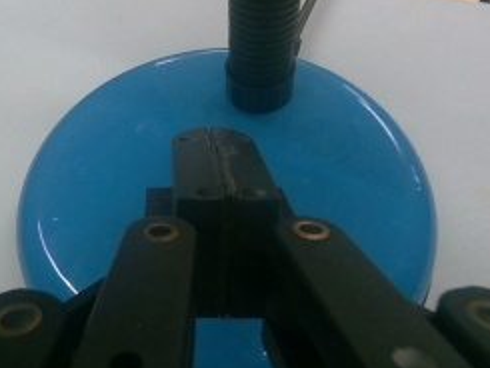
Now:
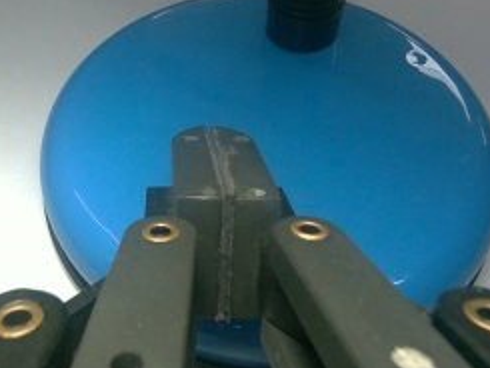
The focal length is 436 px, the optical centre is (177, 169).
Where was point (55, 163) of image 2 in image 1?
[40, 217]
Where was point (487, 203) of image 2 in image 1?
[414, 249]
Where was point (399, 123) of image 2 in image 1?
[340, 176]
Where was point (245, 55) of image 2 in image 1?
[209, 113]
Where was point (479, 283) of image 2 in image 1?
hidden
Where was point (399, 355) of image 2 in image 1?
on the gripper
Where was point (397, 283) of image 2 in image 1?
hidden
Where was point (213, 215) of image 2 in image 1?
moved
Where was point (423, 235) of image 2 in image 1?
hidden
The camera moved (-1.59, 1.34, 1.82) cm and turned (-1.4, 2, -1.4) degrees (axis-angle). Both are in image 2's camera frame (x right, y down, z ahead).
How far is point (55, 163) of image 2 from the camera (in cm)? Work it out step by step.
Same point in image 1: (40, 217)
Lens distortion: small
Corrected for the turn = (40, 217) rotated by (1.4, -2, 1.4) degrees = (22, 203)
Shift in y = 203 - 163 = 40 px
Pixels from centre = 203 - 169 = 34 px
Depth = (focal length * move down - pixels from centre * move ahead) / shift = (436 * 1.34 - 34 * 1.82) / 40 = (584.24 - 61.88) / 40 = 522.36 / 40 = 13.1 cm
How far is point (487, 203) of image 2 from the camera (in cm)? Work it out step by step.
Same point in image 1: (414, 249)
Lens distortion: small
Corrected for the turn = (414, 249) rotated by (1.4, -2, 1.4) degrees = (392, 242)
Shift in x = 392 - 487 = -95 px
Pixels from centre = 392 - 177 = 215 px
Depth = (focal length * move right - pixels from centre * move ahead) / shift = (436 * (-1.59) - 215 * 1.82) / (-95) = (-693.24 - 391.3) / (-95) = -1084.54 / (-95) = 11.4 cm
